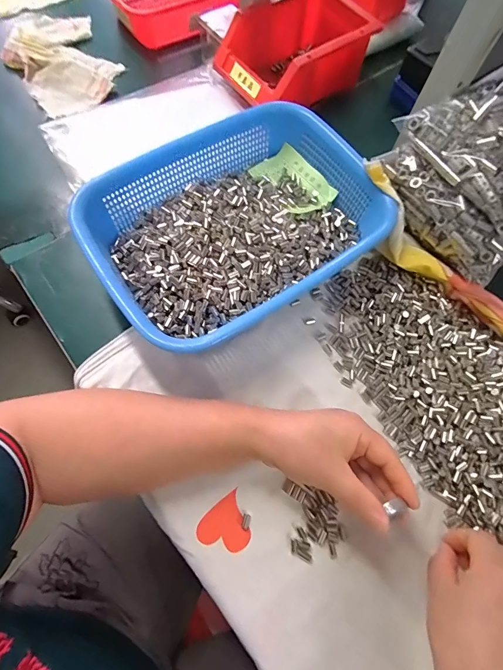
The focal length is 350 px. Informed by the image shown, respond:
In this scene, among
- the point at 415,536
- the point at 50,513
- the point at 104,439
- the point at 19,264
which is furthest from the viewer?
the point at 50,513

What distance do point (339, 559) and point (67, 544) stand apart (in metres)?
0.32

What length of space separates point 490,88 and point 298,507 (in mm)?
431

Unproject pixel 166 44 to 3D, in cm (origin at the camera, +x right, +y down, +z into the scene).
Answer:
(-12.5, -43.1, 51.4)

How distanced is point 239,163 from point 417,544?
1.433ft

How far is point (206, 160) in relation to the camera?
1.269ft

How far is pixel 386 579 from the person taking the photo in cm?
29.6

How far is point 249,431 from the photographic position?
10.38 inches

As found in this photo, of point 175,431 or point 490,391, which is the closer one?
point 175,431

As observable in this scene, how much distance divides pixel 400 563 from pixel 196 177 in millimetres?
434

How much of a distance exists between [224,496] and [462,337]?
281 mm

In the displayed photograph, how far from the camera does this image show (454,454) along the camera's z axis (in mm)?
323

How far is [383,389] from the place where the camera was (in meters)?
0.35

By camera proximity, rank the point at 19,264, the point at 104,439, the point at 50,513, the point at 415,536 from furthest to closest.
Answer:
the point at 50,513
the point at 19,264
the point at 415,536
the point at 104,439

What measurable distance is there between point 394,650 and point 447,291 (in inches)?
12.87

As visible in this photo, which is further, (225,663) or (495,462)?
(225,663)

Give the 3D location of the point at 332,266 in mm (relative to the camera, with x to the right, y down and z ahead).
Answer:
(75, -64, 325)

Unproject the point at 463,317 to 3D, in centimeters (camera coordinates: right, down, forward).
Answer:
(22.6, -1.8, 37.0)

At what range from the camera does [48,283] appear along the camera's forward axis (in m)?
0.37

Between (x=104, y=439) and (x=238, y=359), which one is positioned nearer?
(x=104, y=439)

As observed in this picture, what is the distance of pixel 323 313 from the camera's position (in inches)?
14.88

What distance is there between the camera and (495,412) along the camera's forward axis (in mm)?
330

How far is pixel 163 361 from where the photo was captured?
0.34 metres
